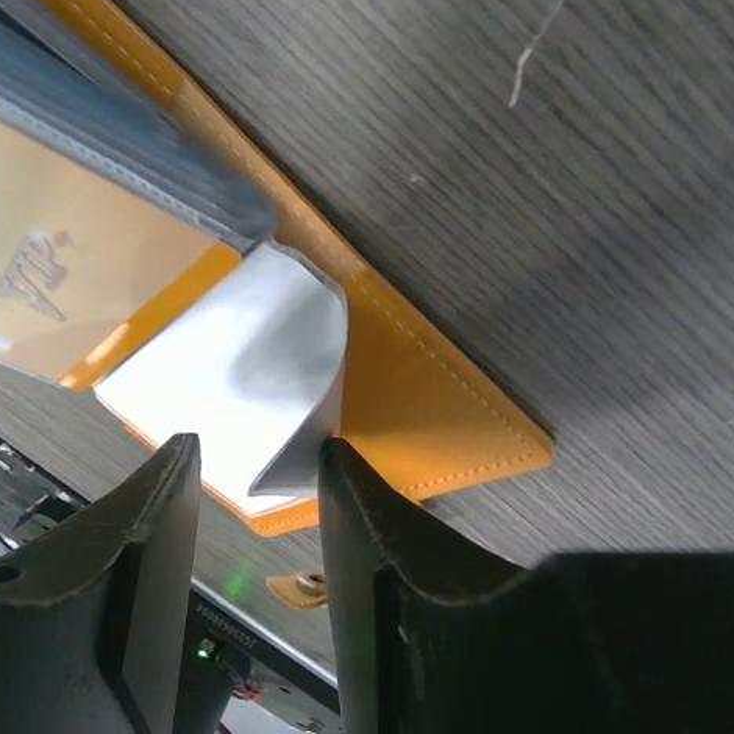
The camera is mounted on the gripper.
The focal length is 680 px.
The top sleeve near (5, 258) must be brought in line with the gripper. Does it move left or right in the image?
right
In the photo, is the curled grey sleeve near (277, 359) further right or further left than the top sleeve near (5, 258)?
right
